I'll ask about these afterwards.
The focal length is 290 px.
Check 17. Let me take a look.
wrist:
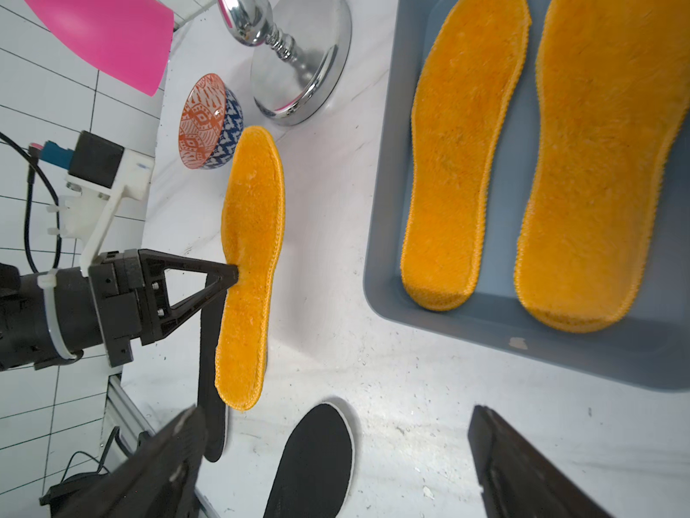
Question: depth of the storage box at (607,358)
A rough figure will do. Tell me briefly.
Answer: The storage box at (607,358) sits about 17 centimetres away.

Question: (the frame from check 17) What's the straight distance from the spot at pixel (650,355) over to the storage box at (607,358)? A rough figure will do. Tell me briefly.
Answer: I get 2 centimetres.

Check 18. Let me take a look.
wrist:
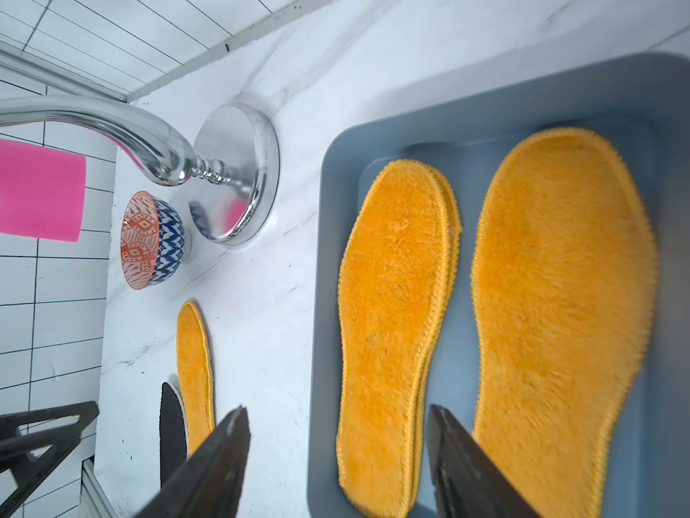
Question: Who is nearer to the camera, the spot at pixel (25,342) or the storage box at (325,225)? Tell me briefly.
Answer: the storage box at (325,225)

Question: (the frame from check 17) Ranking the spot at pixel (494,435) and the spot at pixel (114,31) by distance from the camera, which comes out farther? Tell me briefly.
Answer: The spot at pixel (114,31), it's more distant.

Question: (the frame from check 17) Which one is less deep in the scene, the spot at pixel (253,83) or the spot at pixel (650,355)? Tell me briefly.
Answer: The spot at pixel (650,355), by the look of it.

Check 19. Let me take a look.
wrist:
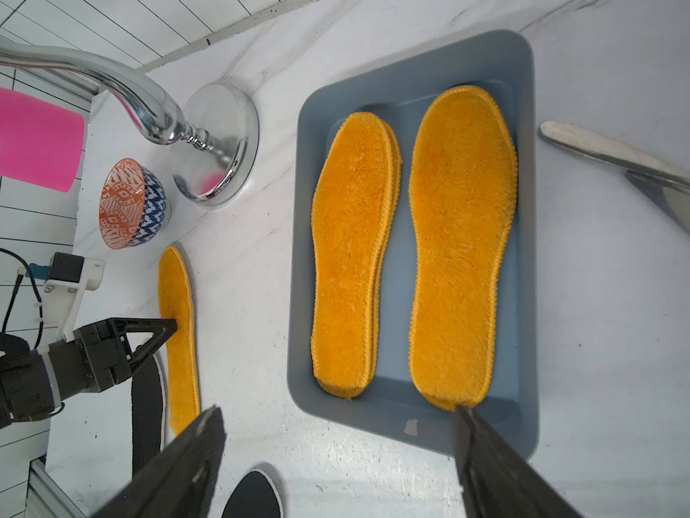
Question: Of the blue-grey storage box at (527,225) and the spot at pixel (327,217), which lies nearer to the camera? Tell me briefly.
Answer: The blue-grey storage box at (527,225) is closer to the camera.

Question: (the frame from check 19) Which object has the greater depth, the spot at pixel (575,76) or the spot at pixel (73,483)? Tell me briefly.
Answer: The more distant is the spot at pixel (73,483).

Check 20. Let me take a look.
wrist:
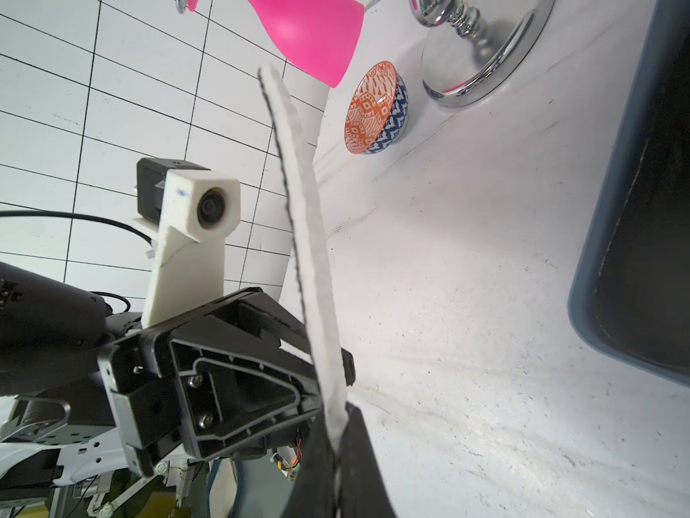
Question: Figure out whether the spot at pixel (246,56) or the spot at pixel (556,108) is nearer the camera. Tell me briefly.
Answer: It looks like the spot at pixel (556,108) is nearer.

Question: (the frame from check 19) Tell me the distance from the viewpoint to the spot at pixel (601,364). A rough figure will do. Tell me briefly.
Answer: 19 centimetres from the camera.

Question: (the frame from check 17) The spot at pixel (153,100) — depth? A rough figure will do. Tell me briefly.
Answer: The depth is 65 centimetres.

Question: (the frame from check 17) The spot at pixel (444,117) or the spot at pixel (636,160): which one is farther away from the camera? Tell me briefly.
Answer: Probably the spot at pixel (444,117).

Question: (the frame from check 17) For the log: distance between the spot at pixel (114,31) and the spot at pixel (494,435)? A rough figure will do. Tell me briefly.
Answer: Close to 40 centimetres.

